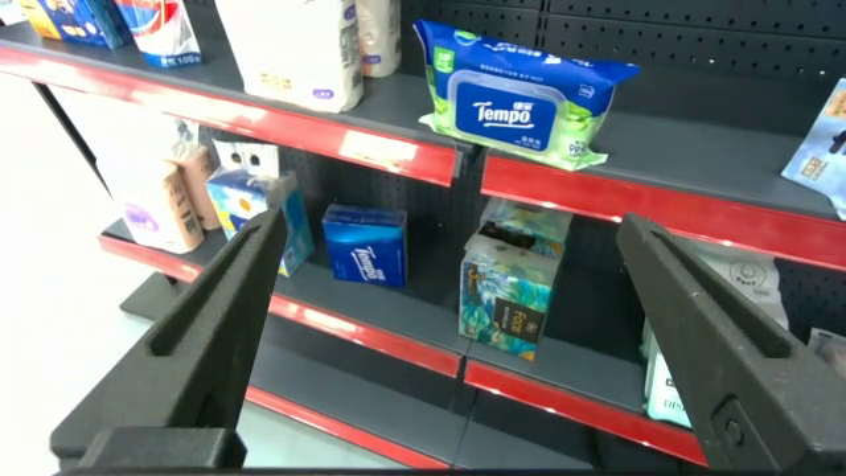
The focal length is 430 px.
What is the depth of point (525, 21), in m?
0.639
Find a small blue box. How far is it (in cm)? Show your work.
Pixel: (365, 230)
Opposite edges: (328, 245), (405, 245)
Size in the image = 405 − 328 = 77 px
Real size ≈ 14.9 cm
Distance from the camera = focal length × real size ÷ size in the image = 430 × 14.9 ÷ 77 = 83.2 cm
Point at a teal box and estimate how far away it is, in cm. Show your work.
Pixel: (506, 273)
Opposite edges: (461, 283), (547, 310)
Size in the image = √((547 − 461)² + (310 − 283)²) = 90 px
Real size ≈ 13.2 cm
Distance from the camera = focal length × real size ÷ size in the image = 430 × 13.2 ÷ 90 = 63.1 cm
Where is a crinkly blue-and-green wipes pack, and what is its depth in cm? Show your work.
Pixel: (521, 98)
Opposite edges: (504, 149), (526, 47)
Size in the image = √((526 − 504)² + (149 − 47)²) = 104 px
Real size ≈ 9.6 cm
Distance from the camera = focal length × real size ÷ size in the image = 430 × 9.6 ÷ 104 = 39.7 cm
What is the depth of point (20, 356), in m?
1.298
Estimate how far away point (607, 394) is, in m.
0.676
